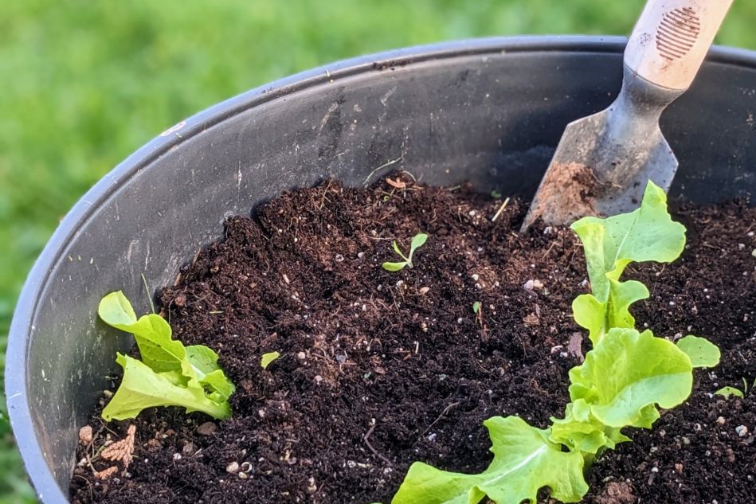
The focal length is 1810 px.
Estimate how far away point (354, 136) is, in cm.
69.2
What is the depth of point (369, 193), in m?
0.699
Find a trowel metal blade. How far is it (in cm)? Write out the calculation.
Position in the image: (602, 170)
Opposite edges: (522, 225), (663, 137)
Size in the image = √((663 - 522)² + (225 - 137)²) = 166 px
True size ≈ 6.4 cm
Distance = focal length · true size / size in the image = 1810 · 6.4 / 166 = 69.8 cm
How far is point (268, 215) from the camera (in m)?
0.672
